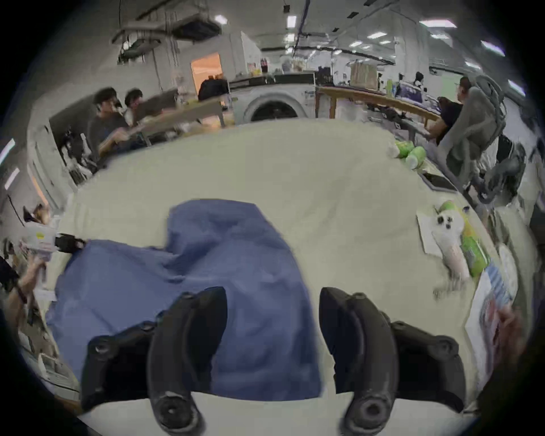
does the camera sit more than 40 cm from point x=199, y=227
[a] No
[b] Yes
a
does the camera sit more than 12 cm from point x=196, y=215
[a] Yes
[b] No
a
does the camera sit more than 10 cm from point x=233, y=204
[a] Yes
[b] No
a
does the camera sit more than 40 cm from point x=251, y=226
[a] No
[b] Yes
a
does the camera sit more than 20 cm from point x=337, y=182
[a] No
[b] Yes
b
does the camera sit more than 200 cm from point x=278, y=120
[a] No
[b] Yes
a
